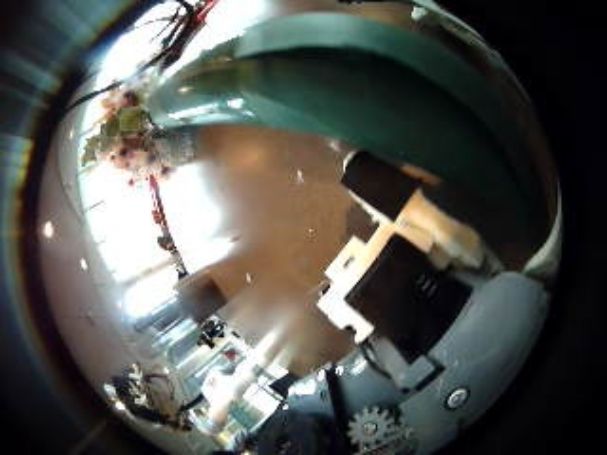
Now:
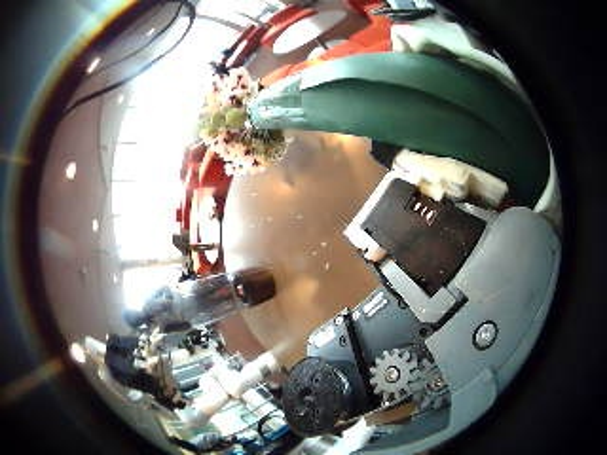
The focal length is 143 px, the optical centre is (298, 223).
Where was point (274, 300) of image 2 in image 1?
[227, 307]
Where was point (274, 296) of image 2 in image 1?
[225, 303]
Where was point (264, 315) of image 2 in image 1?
[230, 319]
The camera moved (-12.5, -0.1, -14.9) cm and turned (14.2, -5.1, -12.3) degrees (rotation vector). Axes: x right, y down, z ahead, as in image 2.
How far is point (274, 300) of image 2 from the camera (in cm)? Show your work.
Match in image 1: (227, 307)
Lens distortion: too large to triangulate
Depth ≈ 41.8 cm
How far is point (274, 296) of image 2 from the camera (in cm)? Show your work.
Match in image 1: (225, 303)
Lens distortion: too large to triangulate
Depth ≈ 41.6 cm
